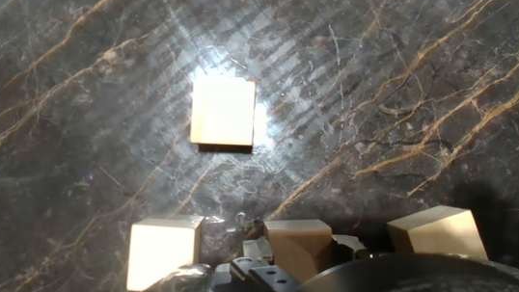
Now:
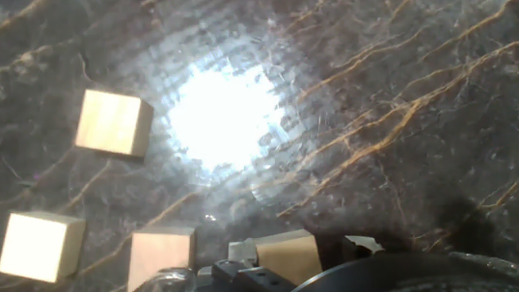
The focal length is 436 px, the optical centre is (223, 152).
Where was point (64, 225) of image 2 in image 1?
[192, 230]
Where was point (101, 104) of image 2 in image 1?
[213, 94]
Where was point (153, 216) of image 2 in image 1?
[271, 210]
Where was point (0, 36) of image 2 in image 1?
[76, 35]
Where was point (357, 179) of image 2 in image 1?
[491, 143]
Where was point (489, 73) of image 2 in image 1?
out of view
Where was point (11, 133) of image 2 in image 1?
[105, 139]
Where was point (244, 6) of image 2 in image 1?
out of view
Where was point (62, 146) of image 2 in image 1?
[161, 146]
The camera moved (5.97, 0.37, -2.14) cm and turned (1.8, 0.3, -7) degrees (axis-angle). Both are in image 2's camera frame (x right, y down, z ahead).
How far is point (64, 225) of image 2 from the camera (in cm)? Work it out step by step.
In image 1: (192, 230)
Lens distortion: small
Without the rotation = (192, 230) rotated by (-1.8, -0.3, 7) degrees = (179, 240)
Disparity in x = 179 - 64 = 115 px
Pixels from centre = 179 - 223 = -44 px
Depth = (focal length · move right - pixels from centre · move ahead) / disparity = (436 · 5.97 - (-44) · (-2.14)) / 115 = (2602.92 - 94.16) / 115 = 2508.76 / 115 = 21.8 cm
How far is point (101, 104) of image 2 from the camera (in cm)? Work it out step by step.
In image 1: (213, 94)
Lens distortion: small
Without the rotation = (213, 94) rotated by (-1.8, -0.3, 7) degrees = (217, 107)
Disparity in x = 217 - 101 = 116 px
Pixels from centre = 217 - 223 = -6 px
Depth = (focal length · move right - pixels from centre · move ahead) / disparity = (436 · 5.97 - (-6) · (-2.14)) / 116 = (2602.92 - 12.84) / 116 = 2590.08 / 116 = 22.3 cm
